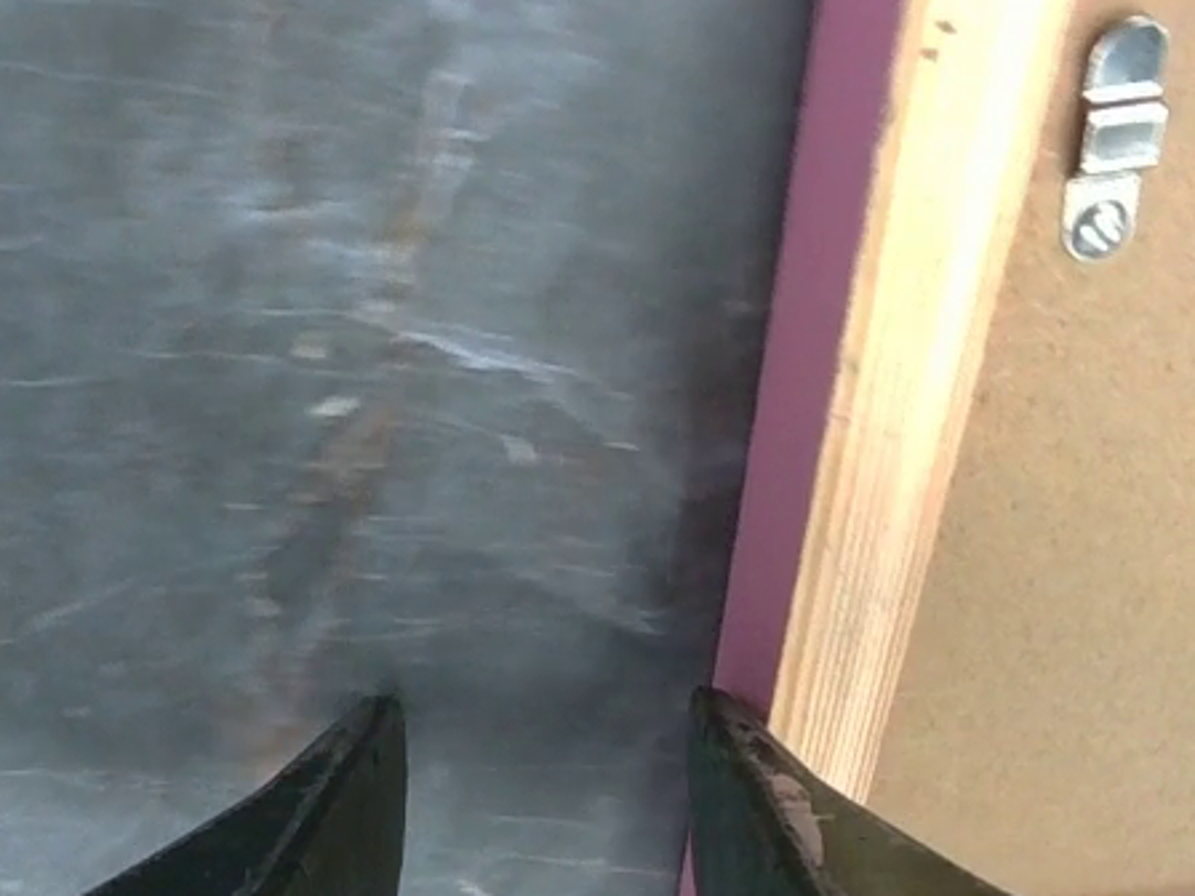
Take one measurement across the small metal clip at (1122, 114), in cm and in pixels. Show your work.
Real span: about 2.4 cm
Opposite edges: (1098, 260), (1139, 18)
Span in pixels = sqrt((1139 - 1098)^2 + (260 - 18)^2) = 245 px
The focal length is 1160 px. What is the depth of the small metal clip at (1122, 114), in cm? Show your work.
Depth = focal length * real span / span in pixels = 1160 * 2.4 / 245 = 11.4 cm
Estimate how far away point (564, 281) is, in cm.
12.4
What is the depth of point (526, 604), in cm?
14.5
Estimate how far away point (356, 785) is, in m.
0.109
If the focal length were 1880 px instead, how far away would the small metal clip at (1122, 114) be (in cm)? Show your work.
Depth = focal length * real span / span in pixels = 1880 * 2.4 / 245 = 18.4 cm
